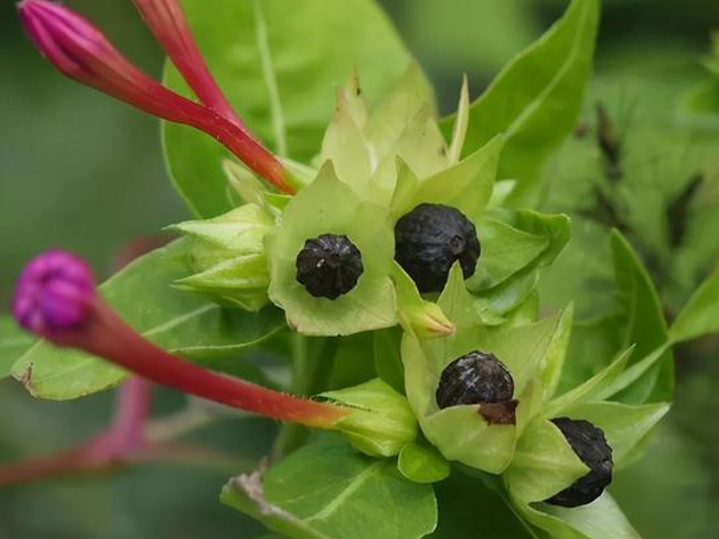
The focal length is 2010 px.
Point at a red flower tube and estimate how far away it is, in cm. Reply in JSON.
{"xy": [113, 341], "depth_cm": 17.2}
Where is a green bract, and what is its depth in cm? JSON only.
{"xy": [468, 419], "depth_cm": 19.2}
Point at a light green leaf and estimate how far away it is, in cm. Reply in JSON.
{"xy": [153, 324], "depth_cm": 21.1}
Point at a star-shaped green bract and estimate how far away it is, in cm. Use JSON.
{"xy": [361, 232], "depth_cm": 19.8}
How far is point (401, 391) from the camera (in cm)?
20.4
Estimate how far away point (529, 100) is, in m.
0.229
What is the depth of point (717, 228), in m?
0.266
